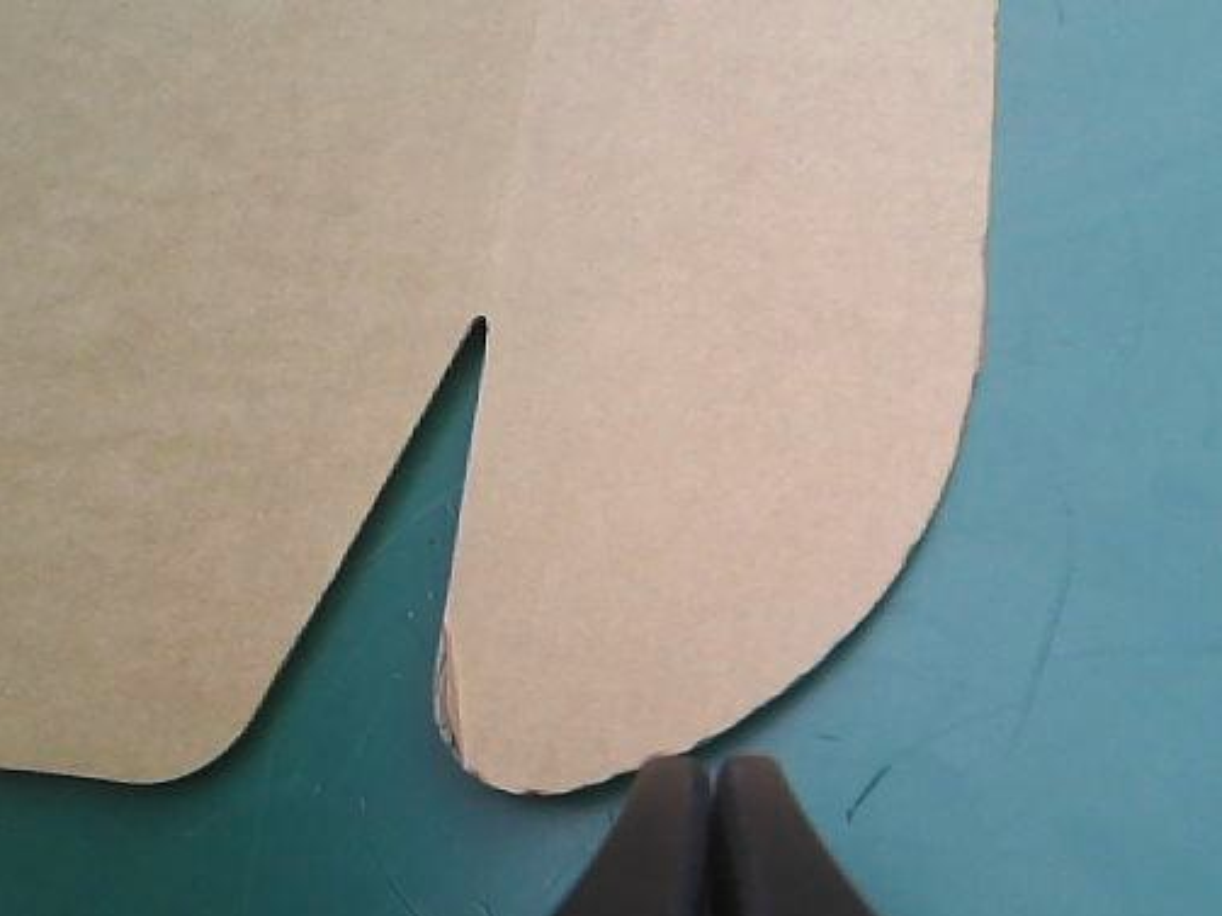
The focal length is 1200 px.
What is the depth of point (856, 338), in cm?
23.1
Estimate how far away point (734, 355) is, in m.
0.231
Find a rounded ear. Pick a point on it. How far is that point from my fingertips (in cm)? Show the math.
Where the fingertips would meet: at (708, 842), depth: about 12.2 cm
Rounded ear: at (722, 487), depth: about 22.2 cm
Forward = object depth - fingertip depth = 22.2 - 12.2 = 10.0 cm
Right of the fingertips: about 0.4 cm
Down from the fingertips: about -4.0 cm
Straight-line distance = sqrt(forward^2 + right^2 + down^2) = sqrt(10.0^2 + 0.4^2 + (-4.0)^2) = 10.8 cm
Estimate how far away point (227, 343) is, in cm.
24.1
